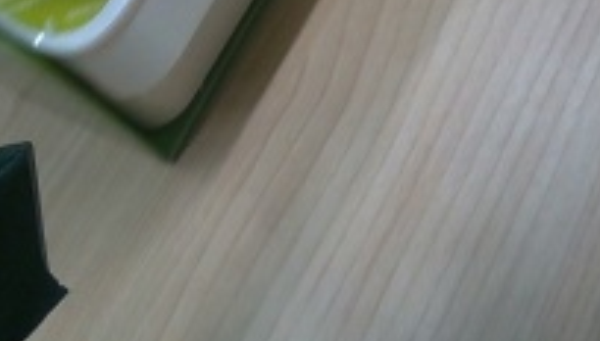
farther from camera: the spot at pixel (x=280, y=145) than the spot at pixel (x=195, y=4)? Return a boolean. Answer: True
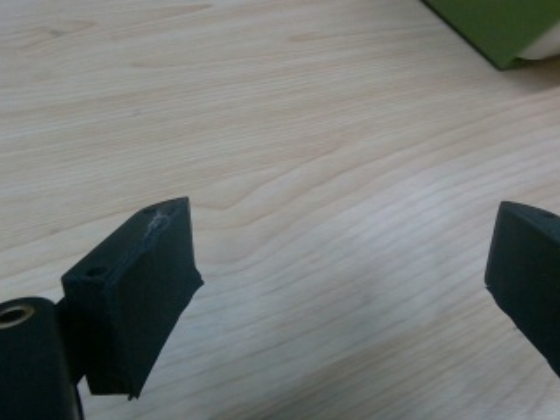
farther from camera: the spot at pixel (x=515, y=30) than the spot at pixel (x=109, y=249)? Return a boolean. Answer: True
